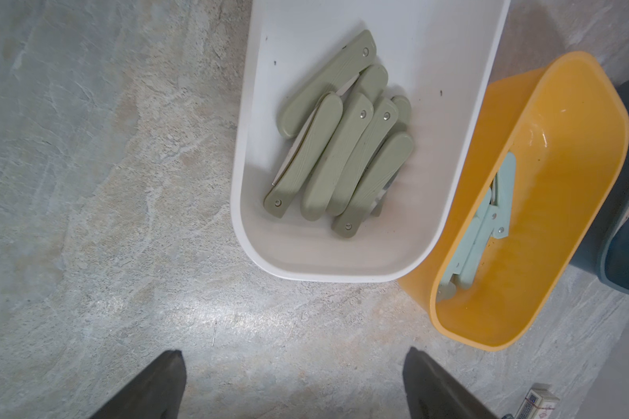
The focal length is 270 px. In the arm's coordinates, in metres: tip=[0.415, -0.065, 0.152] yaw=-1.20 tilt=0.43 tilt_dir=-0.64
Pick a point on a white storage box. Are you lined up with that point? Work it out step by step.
White storage box: pixel (430, 10)
Going straight down, the gripper lands at: (254, 268)
Gap right in the picture ~ 0.164 m
Gap up in the picture ~ 0.167 m
Picture right, in the arm's axes = (cos(yaw), sin(yaw)) = (cos(-1.20), sin(-1.20)) = (0.362, -0.932)
Picture up, in the arm's axes = (-sin(yaw), cos(yaw)) = (0.932, 0.362)
Move = gap right * picture right + gap up * picture up = 0.164 * (0.362, -0.932) + 0.167 * (0.932, 0.362) = (0.215, -0.092) m
Target = tip + move = (0.415, -0.065) + (0.215, -0.092) = (0.630, -0.157) m
Length of the move = sqrt(0.215**2 + (-0.092)**2) = 0.234 m
Lined up (within 0.02 m)? 0.234 >= 0.02, so no
